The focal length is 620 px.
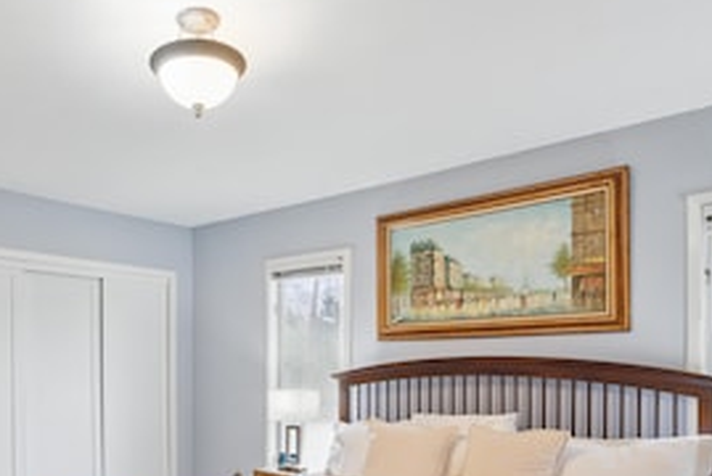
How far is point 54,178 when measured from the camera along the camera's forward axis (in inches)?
153

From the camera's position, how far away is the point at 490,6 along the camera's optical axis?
2.42 meters

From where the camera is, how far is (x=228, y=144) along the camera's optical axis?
11.6 feet

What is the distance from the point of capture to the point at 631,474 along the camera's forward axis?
2.78 metres

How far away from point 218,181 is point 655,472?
2.94 meters

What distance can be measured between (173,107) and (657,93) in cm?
221

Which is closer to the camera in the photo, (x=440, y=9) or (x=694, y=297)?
(x=440, y=9)

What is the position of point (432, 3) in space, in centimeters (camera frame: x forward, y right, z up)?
(237, 21, 75)

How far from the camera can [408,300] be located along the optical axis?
13.6ft

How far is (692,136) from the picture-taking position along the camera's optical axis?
3.49 metres

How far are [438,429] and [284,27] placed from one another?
2.08 m

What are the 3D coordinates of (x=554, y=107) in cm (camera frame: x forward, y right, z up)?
(333, 87, 56)

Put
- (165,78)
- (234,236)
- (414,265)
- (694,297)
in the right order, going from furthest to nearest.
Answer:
(234,236), (414,265), (694,297), (165,78)

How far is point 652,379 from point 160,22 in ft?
8.99

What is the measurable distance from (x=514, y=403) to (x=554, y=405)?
0.70ft

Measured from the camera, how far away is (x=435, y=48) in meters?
2.68

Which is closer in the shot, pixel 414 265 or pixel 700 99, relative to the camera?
pixel 700 99

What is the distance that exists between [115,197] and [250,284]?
4.12ft

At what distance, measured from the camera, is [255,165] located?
3.91 metres

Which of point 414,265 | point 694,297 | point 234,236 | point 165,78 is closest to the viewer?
point 165,78

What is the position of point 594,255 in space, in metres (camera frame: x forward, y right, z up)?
(3.60, 1.19, -0.15)

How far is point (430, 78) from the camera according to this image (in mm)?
2916

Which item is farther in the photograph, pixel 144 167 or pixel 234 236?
pixel 234 236
